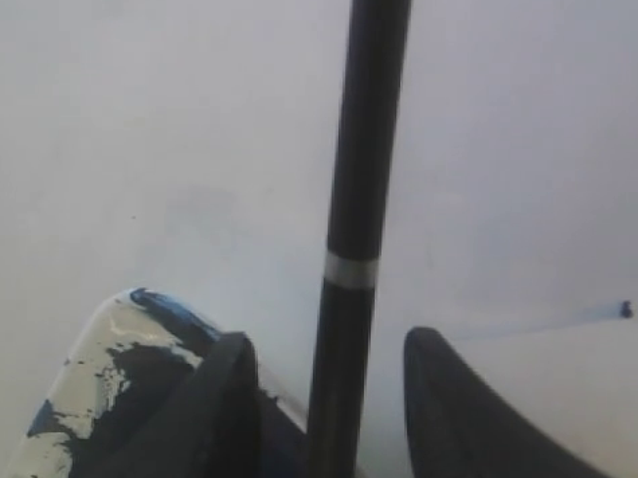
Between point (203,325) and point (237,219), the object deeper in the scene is point (237,219).
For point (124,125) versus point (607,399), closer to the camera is point (607,399).
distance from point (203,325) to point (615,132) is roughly 0.095 m
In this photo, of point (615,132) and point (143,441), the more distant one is point (615,132).
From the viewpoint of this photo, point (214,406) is 0.095 m away.
